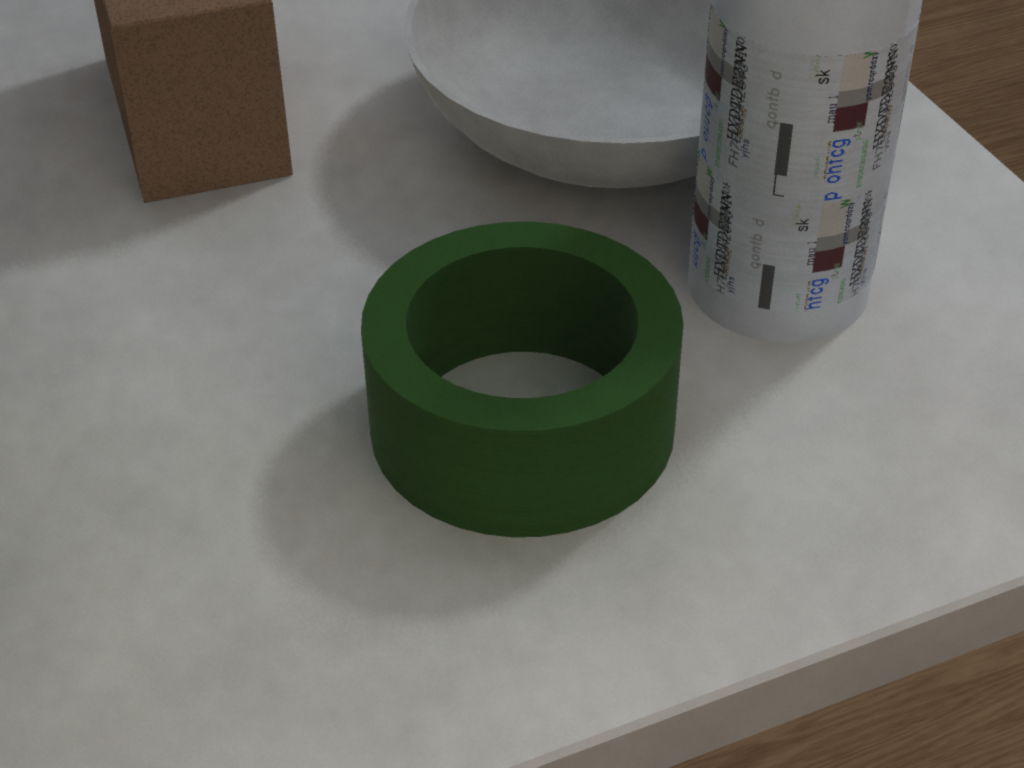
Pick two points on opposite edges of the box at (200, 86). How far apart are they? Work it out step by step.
Physical size: about 6.4 cm
Opposite edges: (117, 102), (280, 71)
Size in pixels = sqrt((280 - 117)^2 + (102 - 71)^2) = 166 px
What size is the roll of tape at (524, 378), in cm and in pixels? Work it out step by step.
Physical size: about 10.1 cm
Opposite edges: (366, 384), (679, 374)
Size in pixels = sqrt((679 - 366)^2 + (384 - 374)^2) = 313 px
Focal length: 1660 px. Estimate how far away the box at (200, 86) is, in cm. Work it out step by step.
Distance from the camera = focal length * physical size / size in pixels = 1660 * 6.4 / 166 = 64.0 cm
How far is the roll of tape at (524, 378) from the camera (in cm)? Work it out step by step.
Distance from the camera = focal length * physical size / size in pixels = 1660 * 10.1 / 313 = 53.6 cm
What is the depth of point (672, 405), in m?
0.543
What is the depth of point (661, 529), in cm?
53.8
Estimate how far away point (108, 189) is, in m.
0.678
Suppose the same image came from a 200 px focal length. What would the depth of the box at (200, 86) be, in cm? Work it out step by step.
Distance from the camera = focal length * physical size / size in pixels = 200 * 6.4 / 166 = 7.7 cm
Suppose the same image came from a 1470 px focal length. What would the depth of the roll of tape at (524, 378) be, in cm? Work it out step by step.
Distance from the camera = focal length * physical size / size in pixels = 1470 * 10.1 / 313 = 47.4 cm
